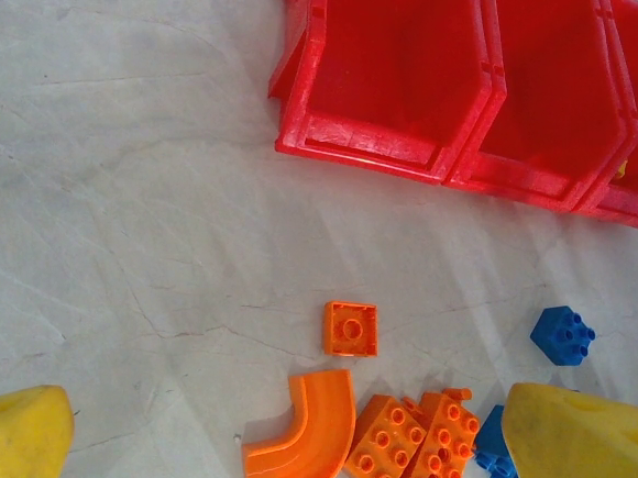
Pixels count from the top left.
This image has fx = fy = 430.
Q: If my eyes are on the small blue studded plastic brick seen at x=561, y=334 and I'm where the camera is, should I glance right or left to spot the orange square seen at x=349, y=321?
A: Left
Q: If I'm facing the camera, should I look to my left or right of the small blue studded plastic brick seen at x=561, y=334 to find the orange square?
A: Right
